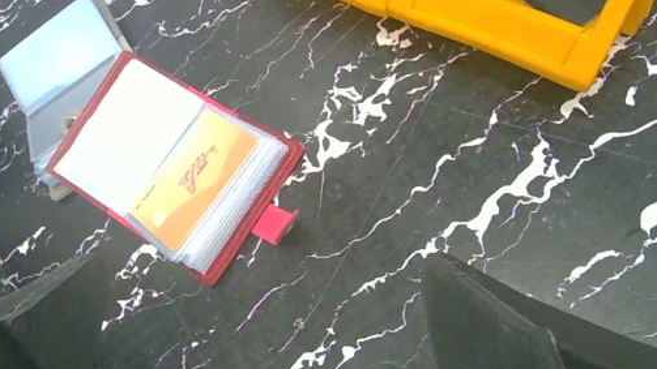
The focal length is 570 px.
I'd like the distance from the camera to the red card holder. I need it in mm.
345 mm.

What's the length of the vector from the red card holder at (268, 219) to the gold VIP card at (214, 147), in mm?
58 mm.

Tell me how long the gold VIP card is, end to end. I need it in mm.
86 mm.

